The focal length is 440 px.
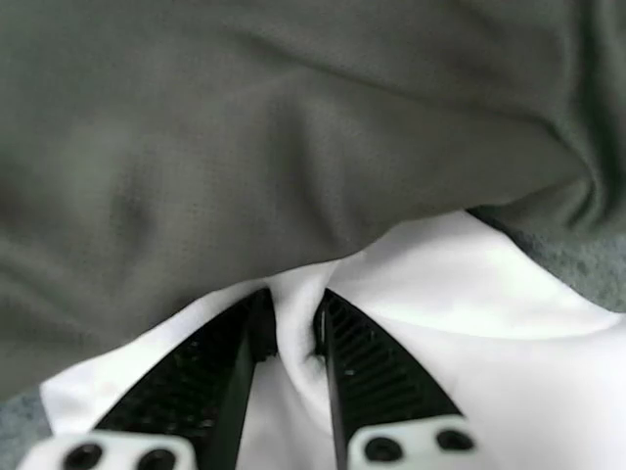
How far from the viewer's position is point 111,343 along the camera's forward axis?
0.388 ft

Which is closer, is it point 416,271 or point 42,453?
point 42,453

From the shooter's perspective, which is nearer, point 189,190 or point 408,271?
point 189,190

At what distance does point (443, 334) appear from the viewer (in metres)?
0.14

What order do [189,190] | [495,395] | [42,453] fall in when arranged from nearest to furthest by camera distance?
[42,453], [189,190], [495,395]

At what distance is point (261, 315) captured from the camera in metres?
0.12

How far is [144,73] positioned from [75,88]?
17 millimetres

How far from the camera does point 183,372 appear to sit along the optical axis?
94mm

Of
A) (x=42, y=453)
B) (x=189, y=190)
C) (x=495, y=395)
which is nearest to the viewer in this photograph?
(x=42, y=453)

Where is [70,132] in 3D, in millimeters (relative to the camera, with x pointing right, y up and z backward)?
(-54, 23, -105)

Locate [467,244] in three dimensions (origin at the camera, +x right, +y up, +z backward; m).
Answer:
(0.051, -0.005, -0.136)

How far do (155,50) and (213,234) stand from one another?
4.5 centimetres

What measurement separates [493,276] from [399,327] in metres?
0.03

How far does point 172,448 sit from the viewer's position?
0.07 m

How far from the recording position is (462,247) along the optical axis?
13.6cm

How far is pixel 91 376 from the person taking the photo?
0.13 m

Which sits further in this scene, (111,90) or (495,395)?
(495,395)

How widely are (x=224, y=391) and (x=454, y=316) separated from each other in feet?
0.26

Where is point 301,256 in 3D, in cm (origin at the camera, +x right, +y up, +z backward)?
(0.0, -0.7, -11.1)

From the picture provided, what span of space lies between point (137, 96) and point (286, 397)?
9.0 cm

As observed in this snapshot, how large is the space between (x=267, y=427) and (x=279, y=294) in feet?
0.12

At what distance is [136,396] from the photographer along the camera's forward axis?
0.09 m

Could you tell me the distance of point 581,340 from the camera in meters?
0.14
